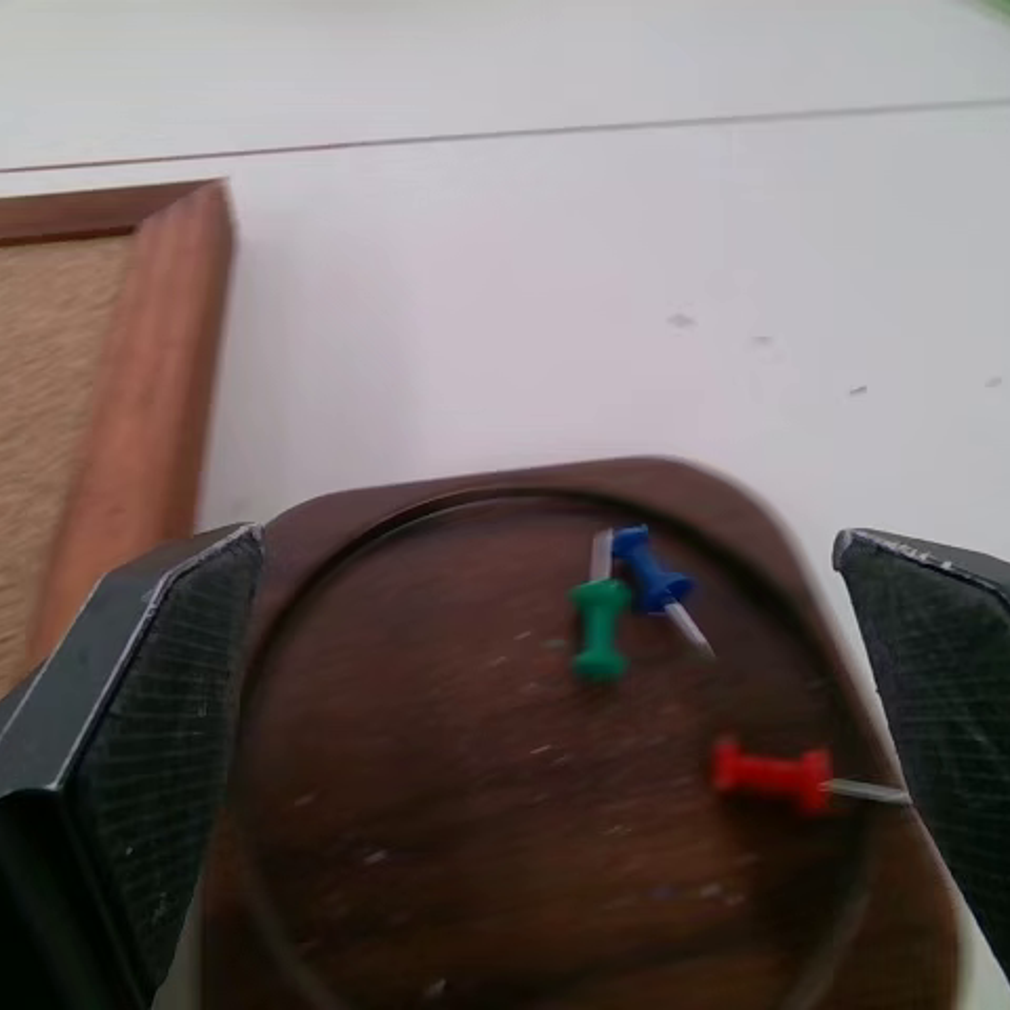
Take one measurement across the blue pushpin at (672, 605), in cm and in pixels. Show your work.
Actual span ≈ 2.4 cm
Endpoints: (615, 537), (712, 651)
Apparent span = √((712 − 615)² + (651 − 537)²) = 150 px
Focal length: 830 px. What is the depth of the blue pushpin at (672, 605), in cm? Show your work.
Distance = focal length × actual span ÷ apparent span = 830 × 2.4 ÷ 150 = 13.3 cm
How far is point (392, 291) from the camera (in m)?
0.191
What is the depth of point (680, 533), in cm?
13.8
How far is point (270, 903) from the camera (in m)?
0.105
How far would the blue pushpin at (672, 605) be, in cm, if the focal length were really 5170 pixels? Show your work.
Distance = focal length × actual span ÷ apparent span = 5170 × 2.4 ÷ 150 = 82.7 cm
